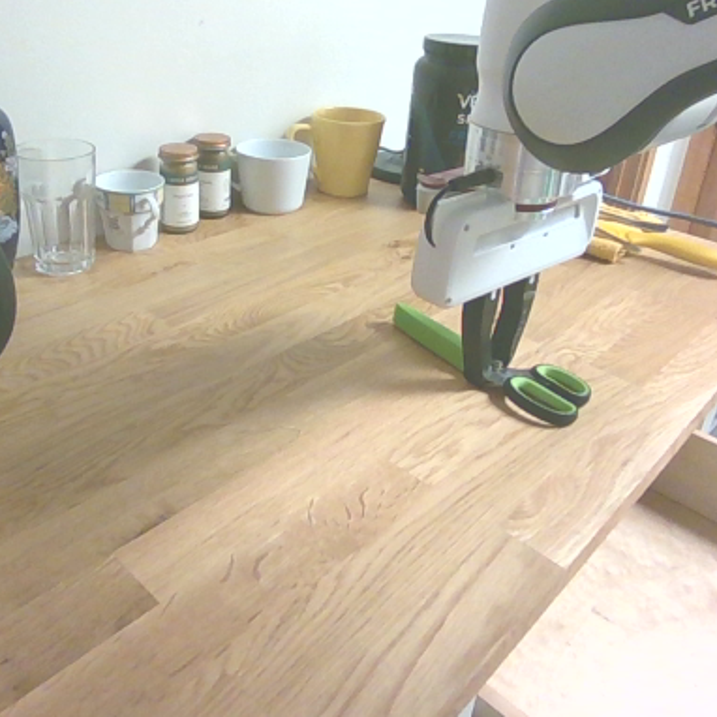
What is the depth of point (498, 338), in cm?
65.3
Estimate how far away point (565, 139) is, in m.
0.408
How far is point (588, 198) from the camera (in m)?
0.613
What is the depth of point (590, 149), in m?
0.404
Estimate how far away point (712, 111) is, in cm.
44.5
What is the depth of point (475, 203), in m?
0.526
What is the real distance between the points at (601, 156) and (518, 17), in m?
0.142
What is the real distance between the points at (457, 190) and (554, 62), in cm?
14.2
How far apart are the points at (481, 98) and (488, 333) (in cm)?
19.1
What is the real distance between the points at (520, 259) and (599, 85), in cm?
21.9
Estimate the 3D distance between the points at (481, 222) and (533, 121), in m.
0.127
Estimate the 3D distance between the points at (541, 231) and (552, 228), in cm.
1.5
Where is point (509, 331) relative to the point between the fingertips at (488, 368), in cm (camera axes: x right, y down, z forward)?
1.7, -3.3, -0.4
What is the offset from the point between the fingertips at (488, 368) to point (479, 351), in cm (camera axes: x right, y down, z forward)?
-1.9, -1.9, -3.8
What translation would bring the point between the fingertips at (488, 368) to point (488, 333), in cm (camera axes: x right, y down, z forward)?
-1.2, -3.5, -4.1
